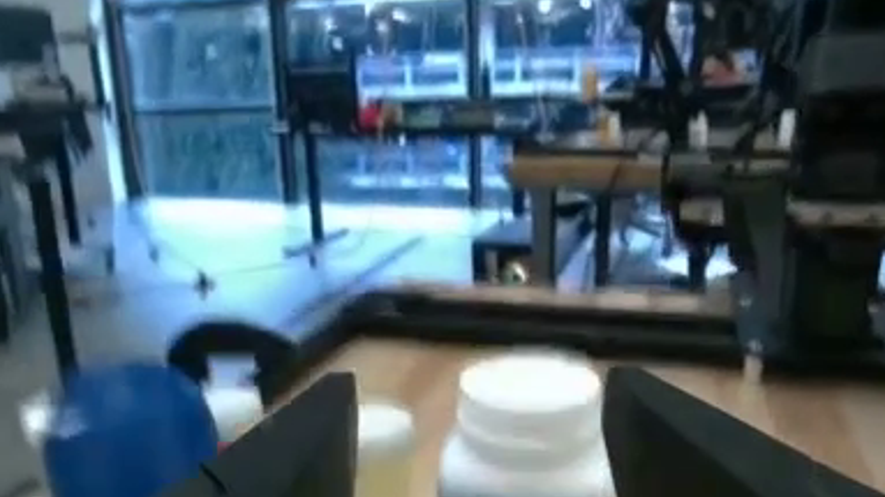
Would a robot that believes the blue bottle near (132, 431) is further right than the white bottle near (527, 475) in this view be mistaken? yes
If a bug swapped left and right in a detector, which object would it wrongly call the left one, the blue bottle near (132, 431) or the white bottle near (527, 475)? the white bottle
